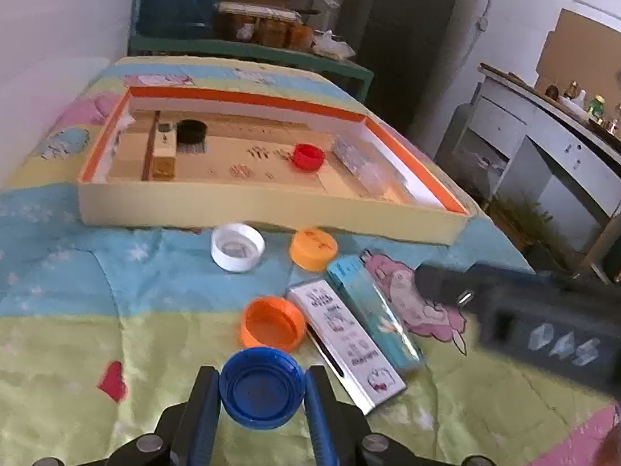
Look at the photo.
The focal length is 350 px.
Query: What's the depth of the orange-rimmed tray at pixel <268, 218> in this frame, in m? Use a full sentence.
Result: The z-distance from the camera to the orange-rimmed tray at pixel <268, 218> is 0.222 m.
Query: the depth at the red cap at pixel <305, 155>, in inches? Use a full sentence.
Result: From the lens, the red cap at pixel <305, 155> is about 12.3 in away.
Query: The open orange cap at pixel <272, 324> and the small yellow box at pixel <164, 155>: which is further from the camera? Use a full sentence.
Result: As for the open orange cap at pixel <272, 324> and the small yellow box at pixel <164, 155>, the farther away is the small yellow box.
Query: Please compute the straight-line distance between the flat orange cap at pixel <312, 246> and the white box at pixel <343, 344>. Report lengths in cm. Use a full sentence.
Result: Between the flat orange cap at pixel <312, 246> and the white box at pixel <343, 344>, the distance is 7.1 cm.
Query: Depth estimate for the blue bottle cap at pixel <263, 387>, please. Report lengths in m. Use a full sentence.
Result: From where the picture was taken, the blue bottle cap at pixel <263, 387> is about 0.119 m away.
